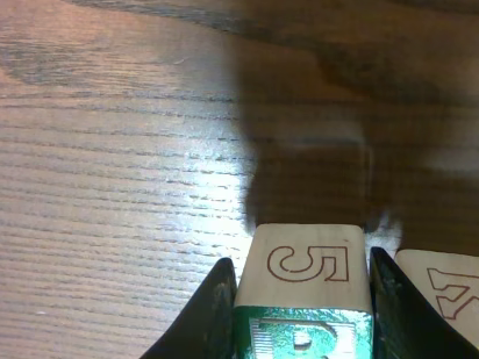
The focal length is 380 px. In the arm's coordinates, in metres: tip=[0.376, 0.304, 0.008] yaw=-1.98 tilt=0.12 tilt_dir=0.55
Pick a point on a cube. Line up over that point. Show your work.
Cube: pixel (301, 306)
Where the gripper would land: (290, 287)
Offset right in the picture ≈ 0.004 m
Offset up in the picture ≈ 0.008 m, after correcting for the viewing angle (in raw pixels, the point is below the landing spot)
Picture right, in the arm's axes = (cos(yaw), sin(yaw)) = (cos(-1.98), sin(-1.98)) = (-0.398, -0.917)
Picture up, in the arm's axes = (-sin(yaw), cos(yaw)) = (0.917, -0.398)
Move = offset right × picture right + offset up × picture up = 0.004 × (-0.398, -0.917) + 0.008 × (0.917, -0.398) = (0.006, -0.007) m
Target = tip + move = (0.376, 0.304) + (0.006, -0.007) = (0.382, 0.297) m
Distance to move = √(0.006² + (-0.007)²) = 0.009 m
Lined up already (within 0.02 m)? 0.009 < 0.02, so yes
